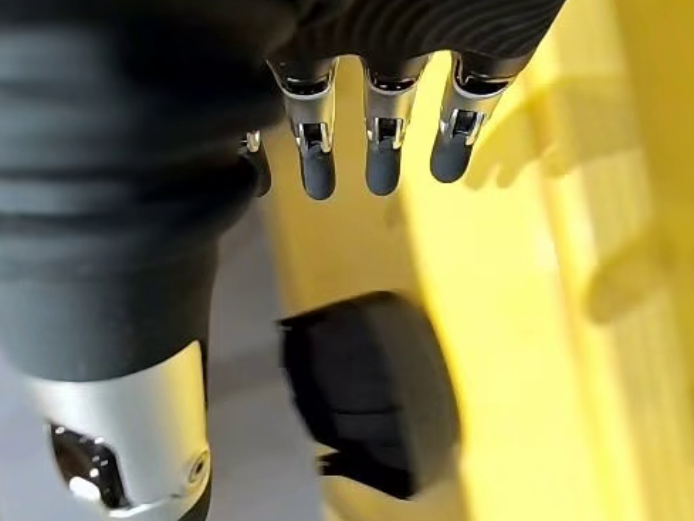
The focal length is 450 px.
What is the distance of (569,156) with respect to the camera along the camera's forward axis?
0.565 feet

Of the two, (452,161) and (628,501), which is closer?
(452,161)

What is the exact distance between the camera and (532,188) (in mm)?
184

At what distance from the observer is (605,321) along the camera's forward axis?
0.573 feet

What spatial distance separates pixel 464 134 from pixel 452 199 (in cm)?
8.6

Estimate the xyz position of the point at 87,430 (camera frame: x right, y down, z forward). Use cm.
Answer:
(-3.9, 2.5, 6.8)

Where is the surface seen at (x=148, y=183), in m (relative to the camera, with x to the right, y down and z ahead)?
(-0.023, -0.009, 0.053)

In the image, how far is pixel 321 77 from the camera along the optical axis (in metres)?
0.127

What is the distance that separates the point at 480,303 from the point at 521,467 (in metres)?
0.087

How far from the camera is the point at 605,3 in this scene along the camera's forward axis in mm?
175

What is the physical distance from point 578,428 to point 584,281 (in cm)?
6.6

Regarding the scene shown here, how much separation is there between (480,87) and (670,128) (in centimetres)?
10.5

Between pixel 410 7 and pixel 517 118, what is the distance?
12.3 cm

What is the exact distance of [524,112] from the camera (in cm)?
18.1

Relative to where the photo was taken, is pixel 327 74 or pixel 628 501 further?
pixel 628 501

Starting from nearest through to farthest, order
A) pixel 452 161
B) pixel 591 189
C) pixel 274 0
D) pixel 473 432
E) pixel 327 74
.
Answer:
pixel 274 0
pixel 327 74
pixel 452 161
pixel 591 189
pixel 473 432

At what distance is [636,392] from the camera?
180 mm

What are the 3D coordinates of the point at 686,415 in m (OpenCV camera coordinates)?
(0.144, 0.066, 0.186)

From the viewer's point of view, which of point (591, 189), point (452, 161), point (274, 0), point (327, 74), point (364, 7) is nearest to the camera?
point (274, 0)

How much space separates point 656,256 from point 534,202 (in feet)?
0.182

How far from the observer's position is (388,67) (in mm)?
111

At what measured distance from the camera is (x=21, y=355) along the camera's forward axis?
0.062 meters

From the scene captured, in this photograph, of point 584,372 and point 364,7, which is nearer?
point 364,7
